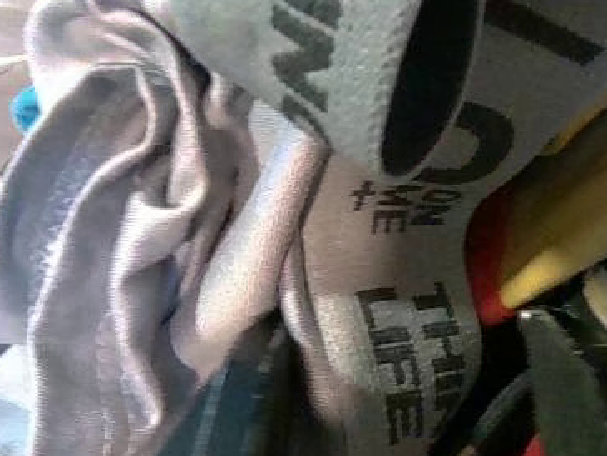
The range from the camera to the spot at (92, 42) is 10.7 cm.
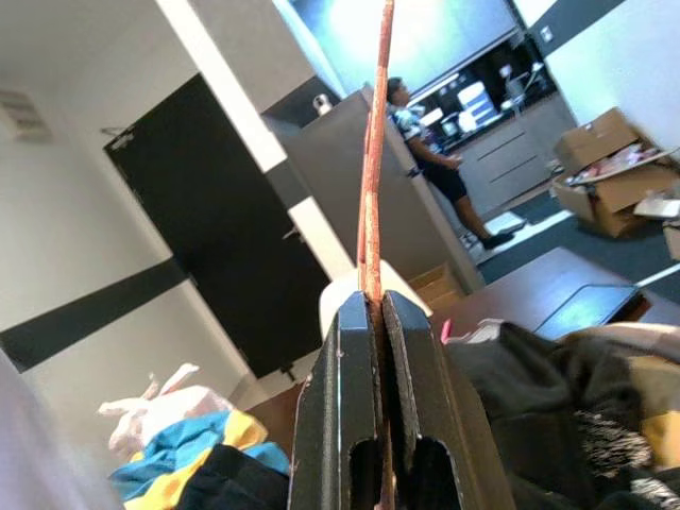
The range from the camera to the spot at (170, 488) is 36.7 cm.
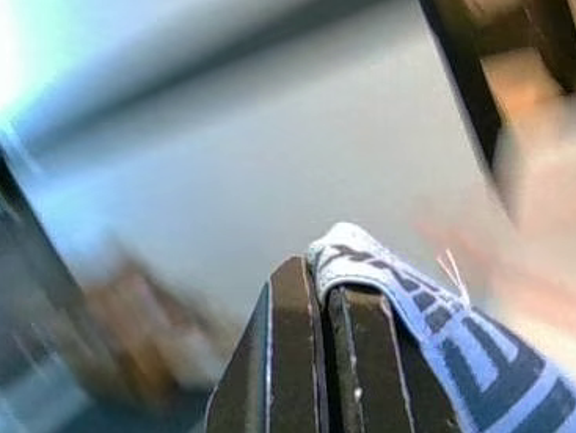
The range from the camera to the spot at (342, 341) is 8.0 cm.
